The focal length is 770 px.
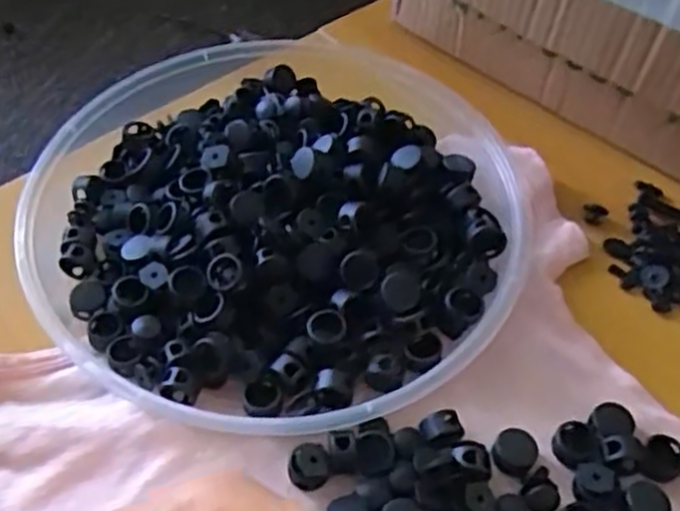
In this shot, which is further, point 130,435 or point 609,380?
point 609,380

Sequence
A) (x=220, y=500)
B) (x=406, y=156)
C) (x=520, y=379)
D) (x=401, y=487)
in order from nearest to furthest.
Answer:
(x=220, y=500)
(x=401, y=487)
(x=520, y=379)
(x=406, y=156)

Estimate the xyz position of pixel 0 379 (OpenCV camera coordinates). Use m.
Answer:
(-0.149, 0.055, 0.330)

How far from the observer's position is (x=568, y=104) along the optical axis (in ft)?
1.478

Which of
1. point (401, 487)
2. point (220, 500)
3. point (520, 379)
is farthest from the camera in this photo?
point (520, 379)

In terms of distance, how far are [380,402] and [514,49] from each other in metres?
0.239

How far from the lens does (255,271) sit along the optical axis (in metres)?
0.347

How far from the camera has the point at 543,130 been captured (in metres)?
0.460

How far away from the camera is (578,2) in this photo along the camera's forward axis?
0.391m

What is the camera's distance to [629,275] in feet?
1.285

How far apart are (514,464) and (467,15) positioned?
0.258 m

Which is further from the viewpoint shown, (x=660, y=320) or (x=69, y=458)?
(x=660, y=320)

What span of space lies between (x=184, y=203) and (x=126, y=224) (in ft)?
0.104

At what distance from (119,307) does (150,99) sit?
0.142m

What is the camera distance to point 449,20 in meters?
0.469

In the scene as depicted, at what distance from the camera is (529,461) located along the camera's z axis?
32.7cm

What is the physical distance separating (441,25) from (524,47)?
0.064 m

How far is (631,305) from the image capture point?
0.385m

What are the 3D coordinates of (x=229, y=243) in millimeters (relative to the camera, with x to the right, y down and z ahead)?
(-50, -6, 349)

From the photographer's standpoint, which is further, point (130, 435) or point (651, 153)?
point (651, 153)

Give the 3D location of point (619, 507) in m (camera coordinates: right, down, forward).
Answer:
(0.109, 0.099, 0.320)

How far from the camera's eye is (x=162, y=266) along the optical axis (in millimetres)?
351

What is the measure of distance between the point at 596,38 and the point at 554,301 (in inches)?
5.38
